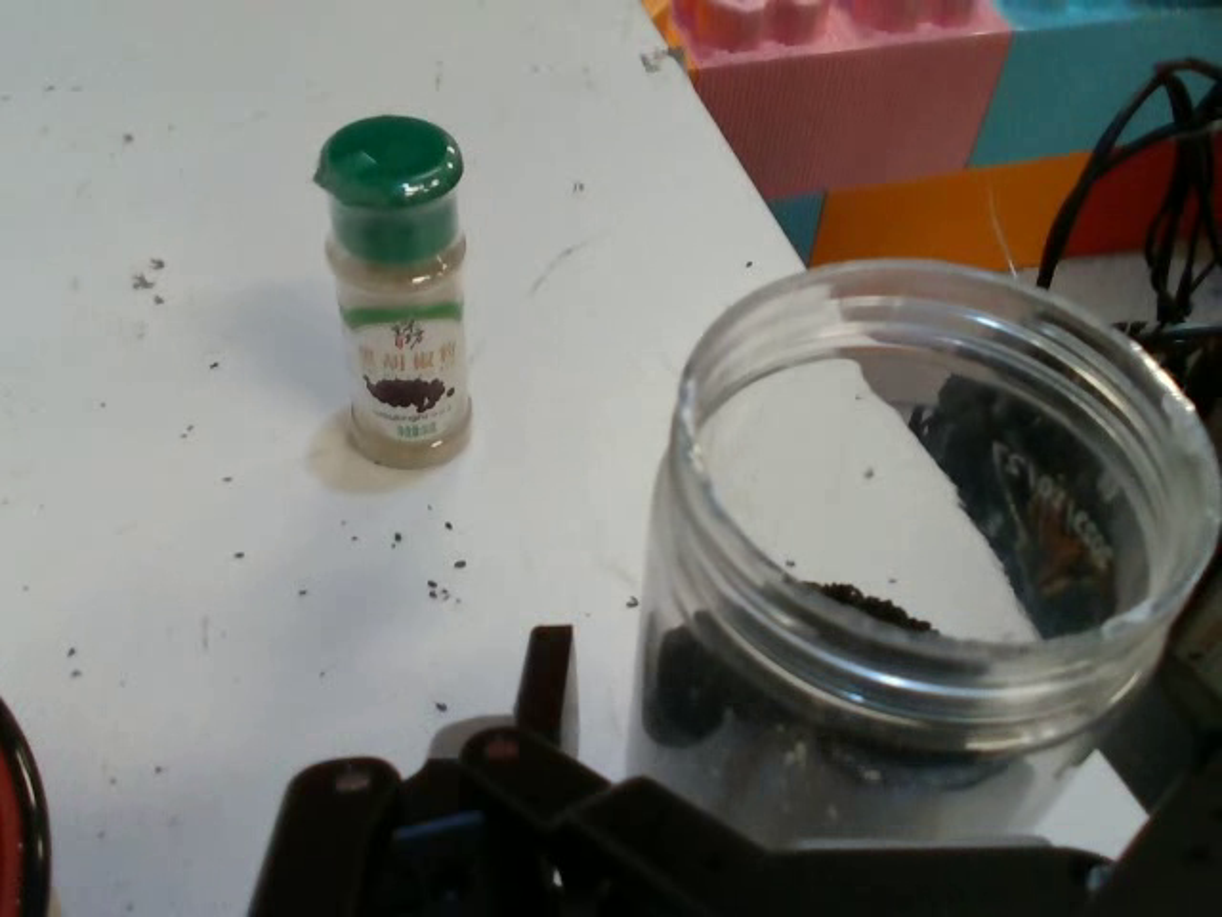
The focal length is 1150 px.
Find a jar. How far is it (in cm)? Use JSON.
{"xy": [388, 170], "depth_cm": 29.0}
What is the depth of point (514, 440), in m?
0.370
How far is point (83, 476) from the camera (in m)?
0.355
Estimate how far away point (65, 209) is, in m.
0.439
